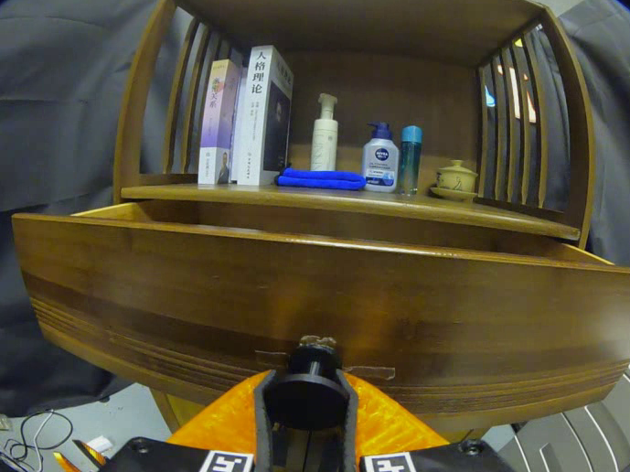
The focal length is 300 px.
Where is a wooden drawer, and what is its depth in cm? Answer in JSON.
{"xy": [492, 324], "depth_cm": 13.2}
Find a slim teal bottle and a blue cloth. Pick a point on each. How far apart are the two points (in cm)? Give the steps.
Slim teal bottle: at (411, 136), depth ≈ 44.1 cm
Blue cloth: at (333, 179), depth ≈ 42.4 cm
Gap across the image ≈ 16.5 cm
Depth gap = 44.1 − 42.4 = 1.7 cm
Distance = √(gap across the image² + depth gap²) = √(16.5² + 1.7²) = 16.6 cm
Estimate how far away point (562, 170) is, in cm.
70.4
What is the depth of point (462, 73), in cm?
46.4
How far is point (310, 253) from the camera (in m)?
0.129
